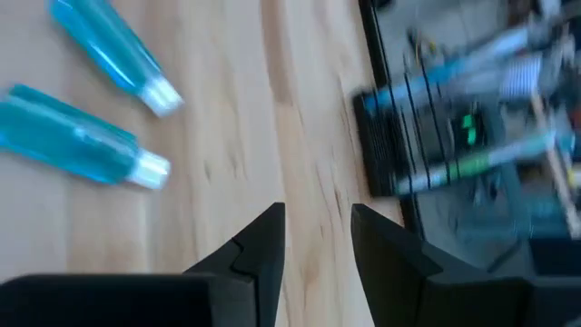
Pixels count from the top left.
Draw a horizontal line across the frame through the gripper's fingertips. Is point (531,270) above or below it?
Below.
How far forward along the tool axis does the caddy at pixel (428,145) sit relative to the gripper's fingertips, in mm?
Around 284 millimeters.
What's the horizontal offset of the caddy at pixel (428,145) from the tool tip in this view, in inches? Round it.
Right: 7 inches.
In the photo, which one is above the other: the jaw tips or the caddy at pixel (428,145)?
The caddy at pixel (428,145).
